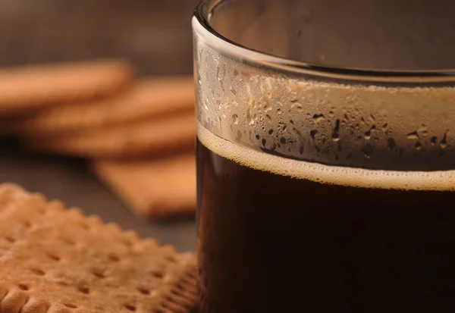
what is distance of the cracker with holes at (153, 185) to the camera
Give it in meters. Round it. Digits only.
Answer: 0.37
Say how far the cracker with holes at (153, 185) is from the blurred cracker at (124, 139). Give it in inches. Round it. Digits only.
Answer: 1
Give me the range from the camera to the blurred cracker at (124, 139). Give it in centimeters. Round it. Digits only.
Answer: 39
